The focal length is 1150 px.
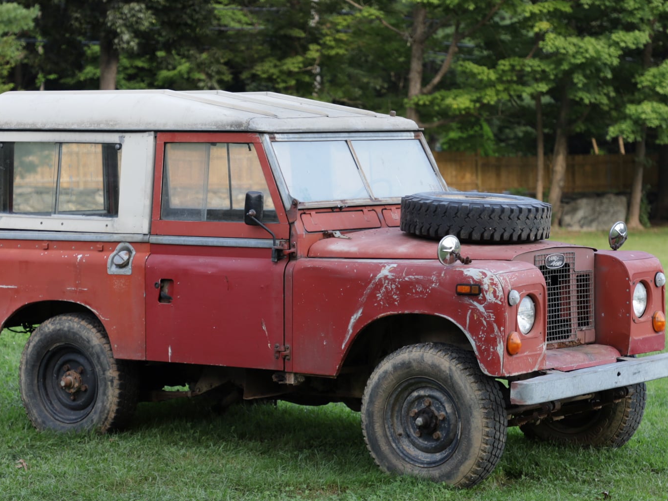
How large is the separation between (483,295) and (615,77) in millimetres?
28183

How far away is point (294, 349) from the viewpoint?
696cm

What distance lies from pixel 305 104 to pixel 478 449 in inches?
117

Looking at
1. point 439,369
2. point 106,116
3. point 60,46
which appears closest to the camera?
point 439,369

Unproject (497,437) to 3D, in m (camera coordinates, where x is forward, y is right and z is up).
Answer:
(6.42, 0.92, -1.04)

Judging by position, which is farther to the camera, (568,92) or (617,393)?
(568,92)

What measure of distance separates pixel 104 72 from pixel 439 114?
31.6 ft

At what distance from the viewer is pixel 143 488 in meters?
6.63

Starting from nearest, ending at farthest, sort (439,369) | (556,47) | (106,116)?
1. (439,369)
2. (106,116)
3. (556,47)

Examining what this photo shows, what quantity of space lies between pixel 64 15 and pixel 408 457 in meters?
28.8

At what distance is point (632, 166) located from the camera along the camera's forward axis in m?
37.1

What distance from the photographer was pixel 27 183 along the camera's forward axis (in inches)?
316

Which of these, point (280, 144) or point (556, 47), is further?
point (556, 47)

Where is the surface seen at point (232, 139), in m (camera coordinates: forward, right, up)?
(7.24, -0.64, 0.70)

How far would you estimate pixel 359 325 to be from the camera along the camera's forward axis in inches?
264

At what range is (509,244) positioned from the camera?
690 cm

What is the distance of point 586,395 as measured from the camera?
7154 mm

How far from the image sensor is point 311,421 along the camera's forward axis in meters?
8.56

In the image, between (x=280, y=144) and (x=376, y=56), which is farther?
(x=376, y=56)

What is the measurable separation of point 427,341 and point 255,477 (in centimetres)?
132

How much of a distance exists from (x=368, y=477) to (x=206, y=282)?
5.21 ft

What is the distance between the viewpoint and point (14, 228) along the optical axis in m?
8.03

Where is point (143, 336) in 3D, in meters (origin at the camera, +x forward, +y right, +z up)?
(7.51, -1.26, -0.56)
